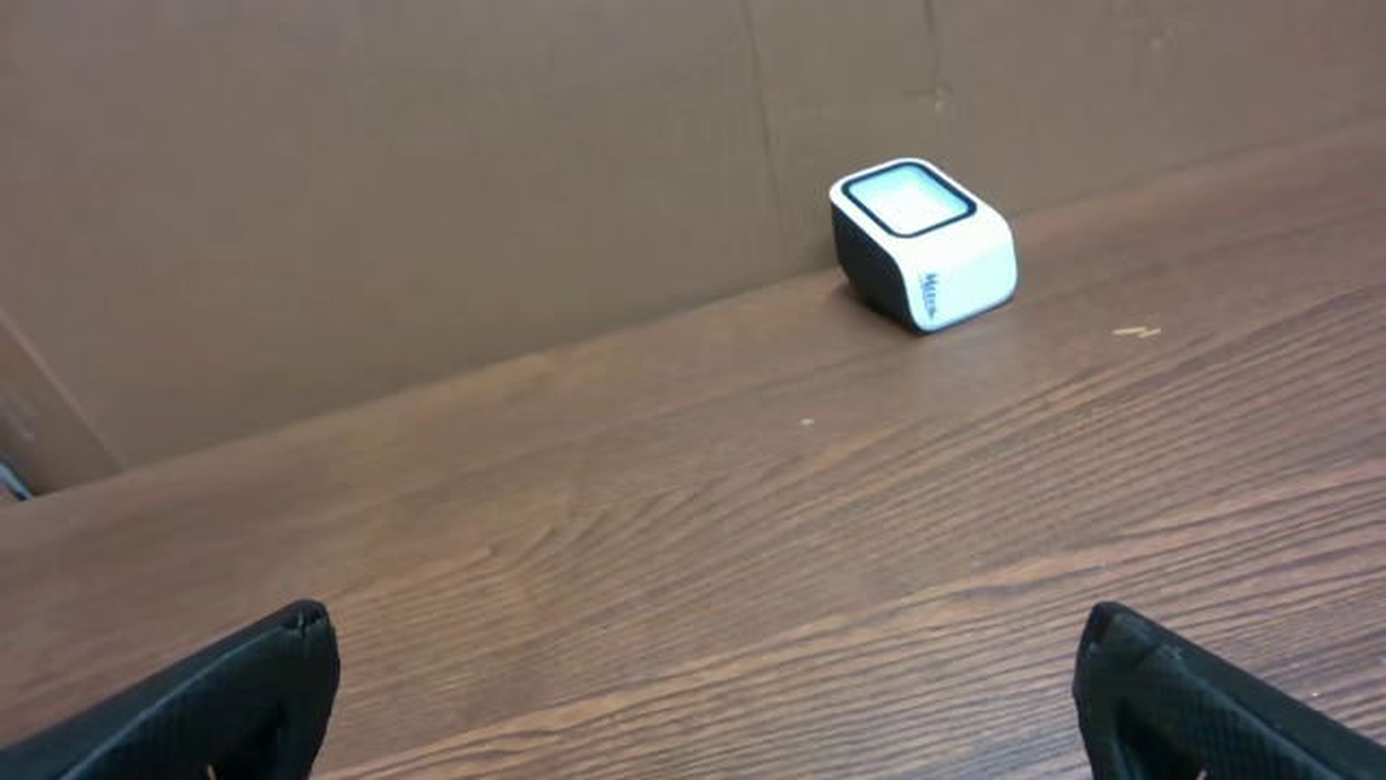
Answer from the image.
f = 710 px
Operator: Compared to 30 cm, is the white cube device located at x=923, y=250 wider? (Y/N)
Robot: N
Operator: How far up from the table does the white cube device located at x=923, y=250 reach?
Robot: 8.6 cm
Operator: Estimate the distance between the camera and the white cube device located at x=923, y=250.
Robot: 47.3 cm
